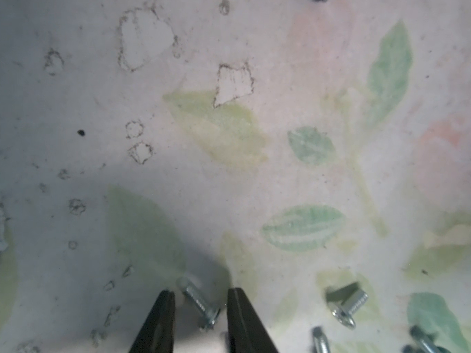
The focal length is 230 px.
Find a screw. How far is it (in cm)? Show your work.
Position in the image: (208, 309)
Edge pixels: (191, 281), (214, 325)
Span in the image = sqrt((214 - 191)^2 + (325 - 281)^2) = 50 px
Physical span ≈ 2.1 cm
Distance = focal length * physical span / span in the image = 230 * 2.1 / 50 = 9.7 cm
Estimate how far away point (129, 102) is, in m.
0.084
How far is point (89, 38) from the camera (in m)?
0.080
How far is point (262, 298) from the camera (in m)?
0.101
